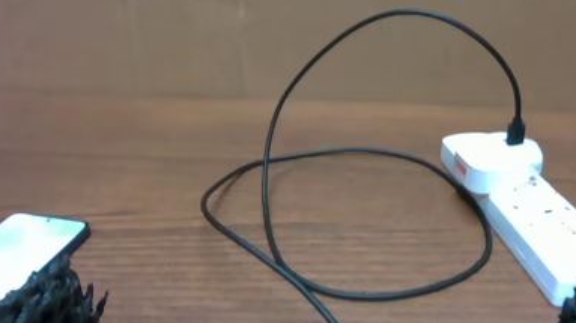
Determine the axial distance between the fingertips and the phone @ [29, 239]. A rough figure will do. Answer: around 23 cm
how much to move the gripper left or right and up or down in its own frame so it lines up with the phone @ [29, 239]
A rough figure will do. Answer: left 24 cm, down 17 cm
